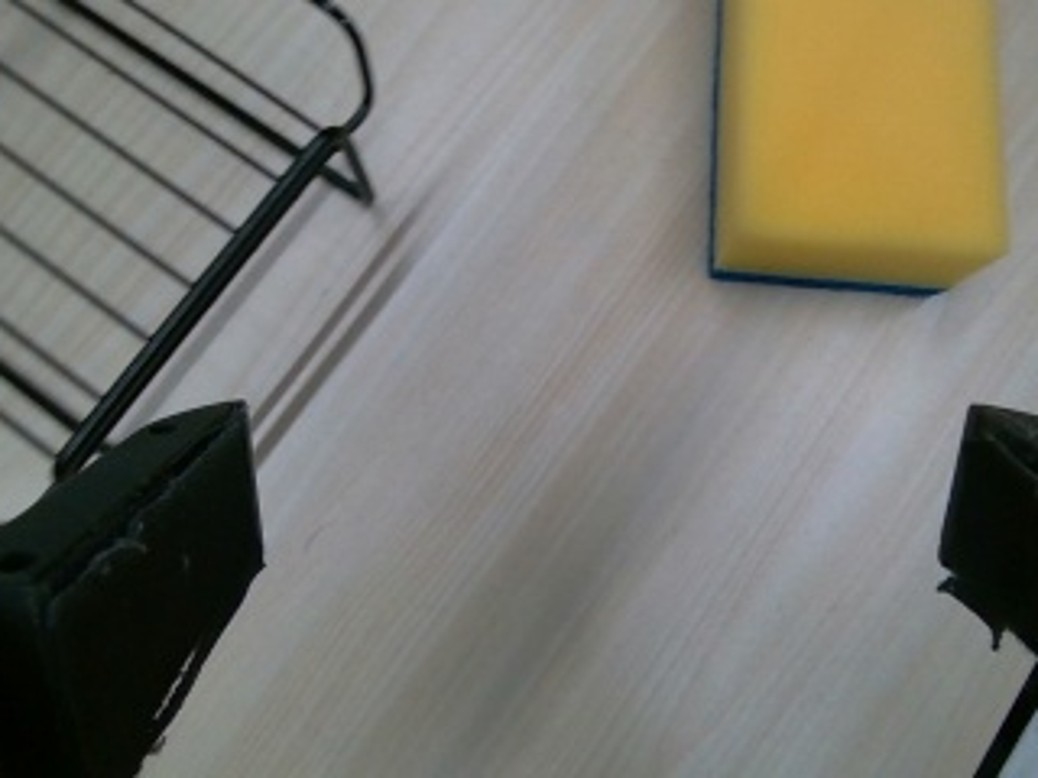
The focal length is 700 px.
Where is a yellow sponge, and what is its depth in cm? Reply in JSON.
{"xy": [857, 196], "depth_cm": 17.8}
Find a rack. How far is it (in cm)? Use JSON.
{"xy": [92, 111], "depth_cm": 22.6}
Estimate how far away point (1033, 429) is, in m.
0.079
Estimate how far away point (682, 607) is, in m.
0.192
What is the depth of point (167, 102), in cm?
22.6
